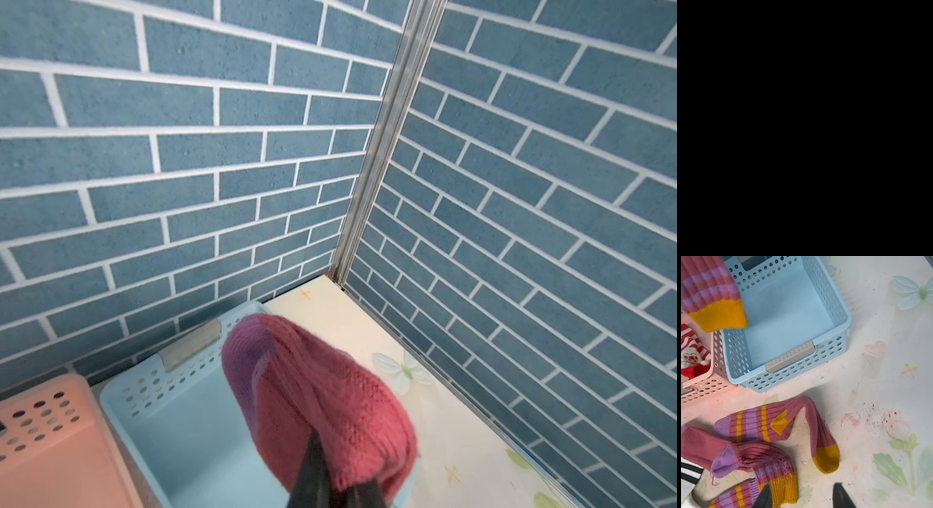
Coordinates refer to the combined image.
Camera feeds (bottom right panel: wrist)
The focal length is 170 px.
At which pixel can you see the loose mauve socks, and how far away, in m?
(753,436), 0.305 m

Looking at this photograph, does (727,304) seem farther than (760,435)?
No

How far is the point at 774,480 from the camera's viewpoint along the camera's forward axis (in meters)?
0.232

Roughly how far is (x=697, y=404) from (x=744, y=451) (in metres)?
0.187

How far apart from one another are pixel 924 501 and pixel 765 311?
457 mm

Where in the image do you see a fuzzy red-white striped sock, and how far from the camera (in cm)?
(684, 352), 34.9 cm

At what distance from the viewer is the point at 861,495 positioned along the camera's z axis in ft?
0.792

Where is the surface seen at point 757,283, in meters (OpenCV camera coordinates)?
(-0.130, -0.236, 0.444)

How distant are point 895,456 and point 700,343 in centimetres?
49.1

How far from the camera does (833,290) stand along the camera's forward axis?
0.951 feet

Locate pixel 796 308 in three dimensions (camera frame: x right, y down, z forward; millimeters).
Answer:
(-27, -159, 404)

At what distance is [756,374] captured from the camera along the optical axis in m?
0.263

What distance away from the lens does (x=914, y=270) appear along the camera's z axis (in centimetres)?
37.5

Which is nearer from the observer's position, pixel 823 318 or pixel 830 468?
pixel 830 468

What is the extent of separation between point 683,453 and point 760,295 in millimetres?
390

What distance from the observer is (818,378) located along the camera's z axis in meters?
0.328

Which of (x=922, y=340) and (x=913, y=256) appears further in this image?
(x=913, y=256)

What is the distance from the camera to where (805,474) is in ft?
0.882

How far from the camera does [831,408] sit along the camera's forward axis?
0.300m
